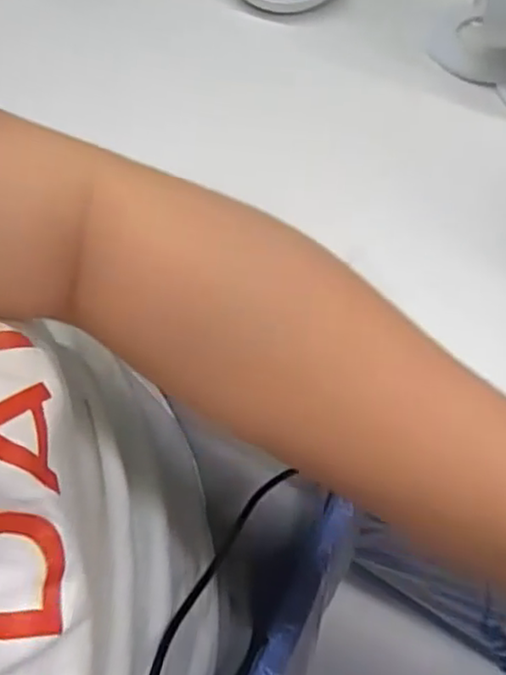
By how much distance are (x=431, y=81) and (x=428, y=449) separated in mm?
347

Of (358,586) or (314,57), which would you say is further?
(358,586)

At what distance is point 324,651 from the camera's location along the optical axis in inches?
30.69

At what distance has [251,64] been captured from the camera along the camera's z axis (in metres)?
0.499

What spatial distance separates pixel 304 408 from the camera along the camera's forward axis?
224 mm

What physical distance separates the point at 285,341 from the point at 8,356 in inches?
3.77

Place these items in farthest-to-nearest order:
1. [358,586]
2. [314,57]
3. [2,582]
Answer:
[358,586]
[314,57]
[2,582]

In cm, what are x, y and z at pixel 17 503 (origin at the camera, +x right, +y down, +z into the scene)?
(-7.1, 4.8, 19.4)

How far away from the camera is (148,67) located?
1.754 feet

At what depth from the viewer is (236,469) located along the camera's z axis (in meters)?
0.535

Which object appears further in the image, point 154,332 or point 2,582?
point 154,332

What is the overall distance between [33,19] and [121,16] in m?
0.083

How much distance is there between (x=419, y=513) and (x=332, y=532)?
30.4 cm

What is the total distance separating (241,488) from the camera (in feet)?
1.748

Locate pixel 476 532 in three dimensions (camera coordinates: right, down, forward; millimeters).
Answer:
(70, 60, 224)

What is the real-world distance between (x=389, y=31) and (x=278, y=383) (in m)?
0.372

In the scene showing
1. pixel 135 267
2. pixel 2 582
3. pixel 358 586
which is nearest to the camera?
pixel 2 582

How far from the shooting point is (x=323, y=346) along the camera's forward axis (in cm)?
22.0

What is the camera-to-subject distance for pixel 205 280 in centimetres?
21.9

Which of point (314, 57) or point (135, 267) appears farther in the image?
point (314, 57)

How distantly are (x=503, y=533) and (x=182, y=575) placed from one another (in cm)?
24.6

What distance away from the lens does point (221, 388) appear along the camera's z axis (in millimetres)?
228

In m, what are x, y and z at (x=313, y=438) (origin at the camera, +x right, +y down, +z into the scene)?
(0.020, 0.033, 0.228)
